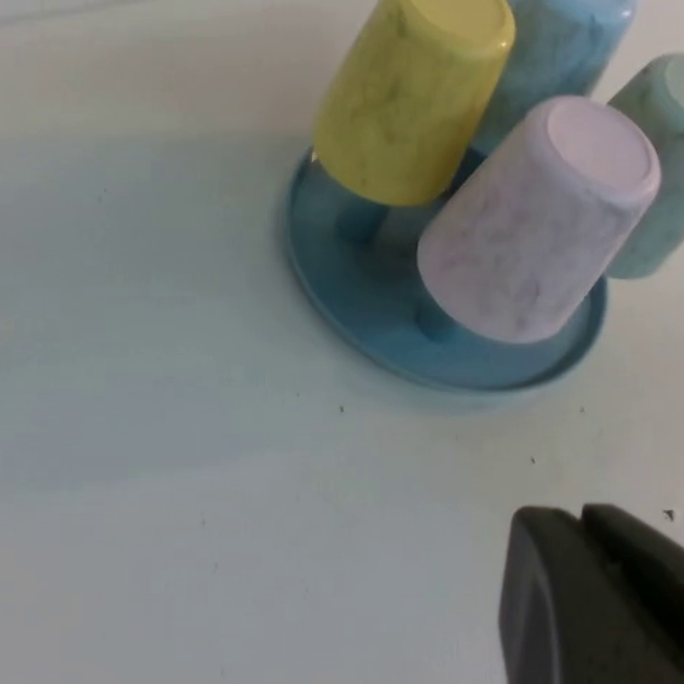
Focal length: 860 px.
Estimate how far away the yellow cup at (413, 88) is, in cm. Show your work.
True span ~ 6.7 cm
Endpoints: (346, 56), (479, 120)
Span in the image = sqrt((479 - 346)**2 + (120 - 56)**2) = 148 px
Depth = focal length * true span / span in the image = 860 * 6.7 / 148 = 38.9 cm
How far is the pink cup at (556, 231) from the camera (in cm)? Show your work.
True span ~ 6.6 cm
Endpoints: (480, 168), (603, 271)
Span in the image = sqrt((603 - 480)**2 + (271 - 168)**2) = 160 px
Depth = focal length * true span / span in the image = 860 * 6.6 / 160 = 35.5 cm
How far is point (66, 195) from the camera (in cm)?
45.9
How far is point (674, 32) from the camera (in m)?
0.660
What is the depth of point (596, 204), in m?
0.327
